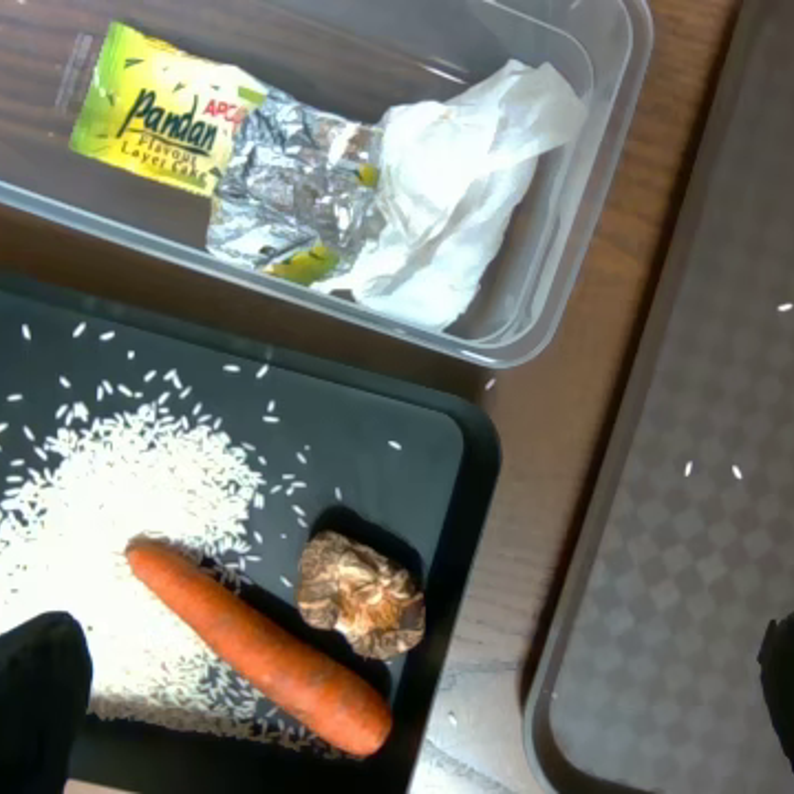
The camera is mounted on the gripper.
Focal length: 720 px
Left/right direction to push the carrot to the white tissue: right.
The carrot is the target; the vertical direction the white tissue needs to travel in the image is down.
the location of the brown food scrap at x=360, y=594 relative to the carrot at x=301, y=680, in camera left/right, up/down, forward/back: 25 millimetres right, 36 millimetres up and 3 millimetres forward
